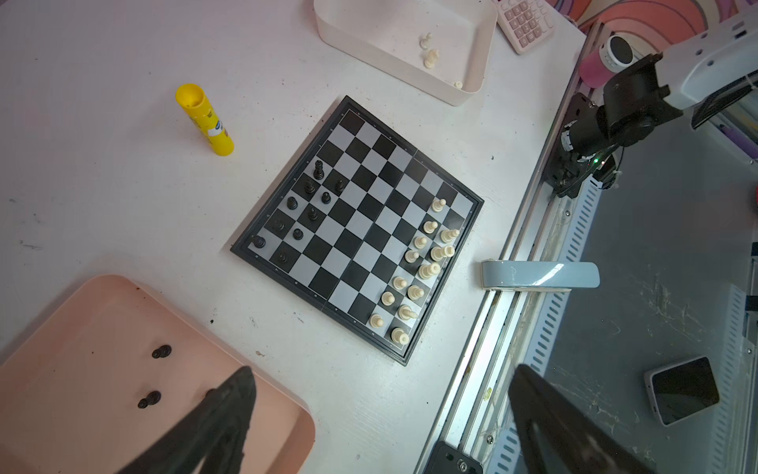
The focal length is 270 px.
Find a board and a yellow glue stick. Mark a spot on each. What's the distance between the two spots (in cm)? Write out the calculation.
Board: at (338, 267), depth ≈ 33.2 cm
Yellow glue stick: at (193, 101), depth ≈ 25.9 cm
Gap across the image ≈ 20.7 cm
Depth gap = 33.2 - 25.9 = 7.3 cm
Straight-line distance = sqrt(gap across the image^2 + depth gap^2) = sqrt(20.7^2 + 7.3^2) = 21.9 cm
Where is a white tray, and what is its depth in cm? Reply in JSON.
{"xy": [377, 30], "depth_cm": 42.8}
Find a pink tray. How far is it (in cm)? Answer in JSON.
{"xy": [77, 377], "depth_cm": 27.0}
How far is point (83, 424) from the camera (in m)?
0.27
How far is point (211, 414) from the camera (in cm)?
7.5
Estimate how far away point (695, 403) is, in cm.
43.6
